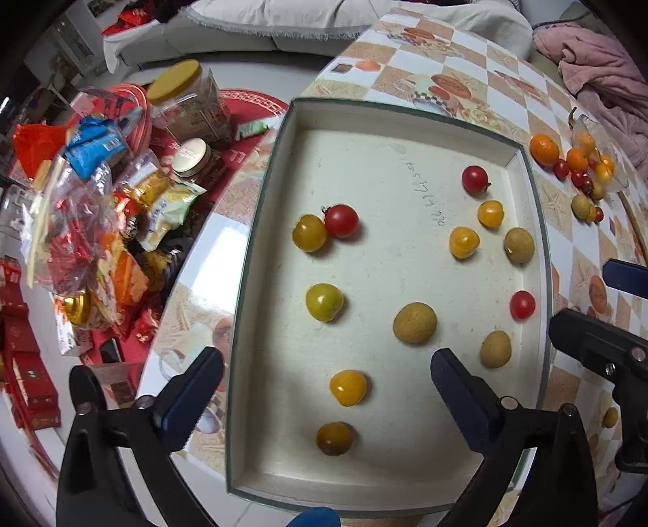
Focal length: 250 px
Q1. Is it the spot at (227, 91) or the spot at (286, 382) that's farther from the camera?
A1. the spot at (227, 91)

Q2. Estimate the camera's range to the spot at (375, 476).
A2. about 13.5 centimeters

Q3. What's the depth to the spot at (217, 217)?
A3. about 18.4 centimeters

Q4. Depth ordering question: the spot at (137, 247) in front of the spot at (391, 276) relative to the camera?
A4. no

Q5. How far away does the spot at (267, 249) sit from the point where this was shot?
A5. about 16.1 centimeters

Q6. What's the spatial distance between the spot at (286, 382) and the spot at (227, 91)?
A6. about 66.8 centimeters

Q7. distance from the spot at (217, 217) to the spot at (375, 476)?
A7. about 23.2 centimeters

